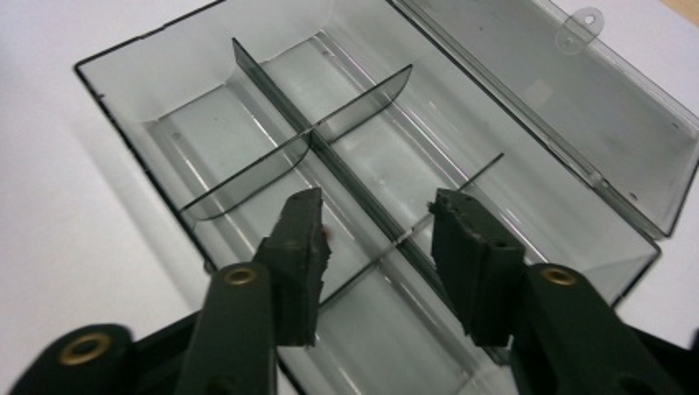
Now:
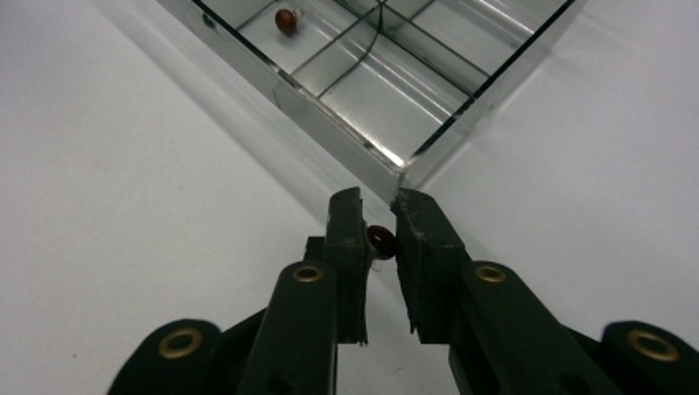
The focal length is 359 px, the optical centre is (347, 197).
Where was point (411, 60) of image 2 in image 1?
[424, 275]
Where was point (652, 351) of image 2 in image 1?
on the gripper
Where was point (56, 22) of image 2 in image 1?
[30, 155]
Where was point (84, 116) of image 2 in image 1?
[43, 292]
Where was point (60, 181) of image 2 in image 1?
out of view
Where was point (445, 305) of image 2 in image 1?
on the gripper
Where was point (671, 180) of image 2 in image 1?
out of view
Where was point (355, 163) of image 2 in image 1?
out of view
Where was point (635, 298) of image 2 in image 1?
out of view
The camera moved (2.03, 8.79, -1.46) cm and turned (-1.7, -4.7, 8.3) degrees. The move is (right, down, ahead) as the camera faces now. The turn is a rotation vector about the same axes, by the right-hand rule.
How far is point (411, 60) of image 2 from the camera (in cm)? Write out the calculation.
Same point in image 1: (424, 275)
Lens distortion: small
Corrected for the turn = (424, 275) rotated by (1.7, 4.7, -8.3) degrees = (465, 251)
Parallax in y = 251 − 60 = 191 px
Pixels from centre = 251 − 197 = 54 px
Depth = (focal length × move down − pixels from centre × move ahead) / parallax = (359 × 8.79 − 54 × (-1.46)) / 191 = (3155.61 − (-78.84)) / 191 = 3234.45 / 191 = 16.9 cm
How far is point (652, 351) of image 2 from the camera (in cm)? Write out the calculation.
Same point in image 1: it moves with the camera, so can't triangulate
Estimated depth ≈ 5.6 cm
